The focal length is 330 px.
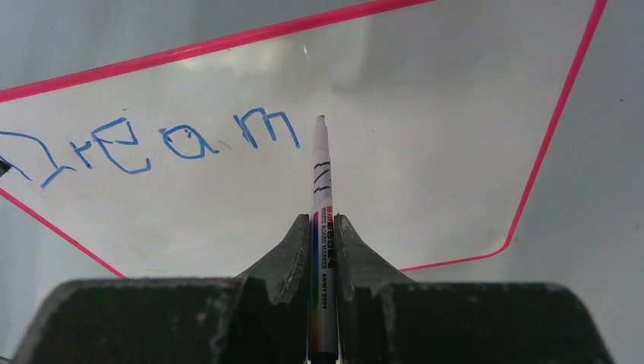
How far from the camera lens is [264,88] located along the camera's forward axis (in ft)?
0.66

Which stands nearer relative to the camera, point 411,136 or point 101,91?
point 101,91

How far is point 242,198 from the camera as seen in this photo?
0.27m

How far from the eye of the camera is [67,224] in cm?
28.1

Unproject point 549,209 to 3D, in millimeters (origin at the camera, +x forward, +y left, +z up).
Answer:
(390, -271, -32)

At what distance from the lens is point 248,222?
0.973ft

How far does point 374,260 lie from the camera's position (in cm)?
9.0

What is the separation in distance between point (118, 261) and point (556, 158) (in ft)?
1.66

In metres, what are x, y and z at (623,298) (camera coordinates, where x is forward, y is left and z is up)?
(0.383, -0.353, -0.136)

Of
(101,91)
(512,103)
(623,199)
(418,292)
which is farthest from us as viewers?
(623,199)

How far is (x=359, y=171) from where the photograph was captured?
25.9 cm

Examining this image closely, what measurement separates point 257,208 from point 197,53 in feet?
0.46

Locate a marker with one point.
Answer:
[322, 174]

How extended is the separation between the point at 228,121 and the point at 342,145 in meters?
0.08

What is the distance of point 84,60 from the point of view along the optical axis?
1.486ft

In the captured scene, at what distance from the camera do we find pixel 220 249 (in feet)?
1.07

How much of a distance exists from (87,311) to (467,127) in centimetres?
24.4

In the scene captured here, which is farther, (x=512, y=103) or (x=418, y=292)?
(x=512, y=103)
